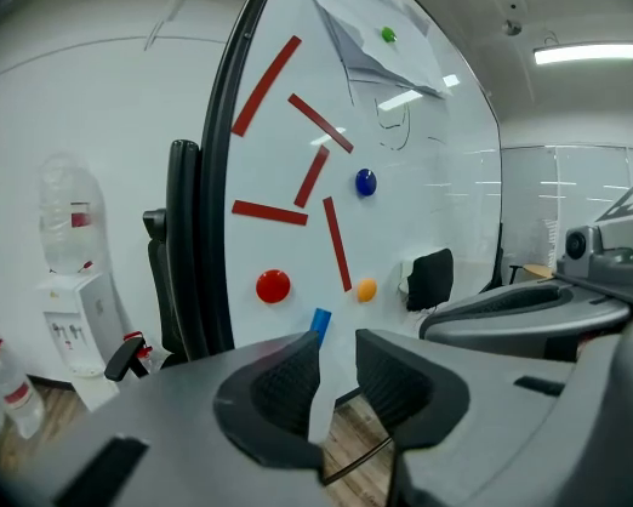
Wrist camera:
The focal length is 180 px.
1. please estimate depth for the point at (368, 254)
(A) 13.0 cm
(B) 21.1 cm
(C) 8.0 cm
B
2. How far into the scene is the point at (340, 103), counting from the camera?
(A) 8.6 cm
(B) 15.5 cm
(C) 28.1 cm
(D) 50.8 cm
B
3. How much is the distance from the point at (414, 325) to the point at (210, 108)?
(A) 64.4 cm
(B) 41.5 cm
(C) 26.8 cm
(D) 99.7 cm
B
4. How far into the scene is the point at (210, 108), counting from the camera?
(A) 4.9 cm
(B) 10.6 cm
(C) 2.3 cm
B
5. Would you say the point at (414, 325) lies more than 23 cm from where the camera is?
(A) No
(B) Yes
B
6. dist the point at (428, 127) to the point at (340, 103)?
(A) 9.5 cm
(B) 80.7 cm
(C) 19.4 cm
(D) 39.6 cm
C
7. What's the camera depth reading for the point at (311, 73)?
(A) 13.3 cm
(B) 101.8 cm
(C) 51.7 cm
(D) 26.2 cm
A
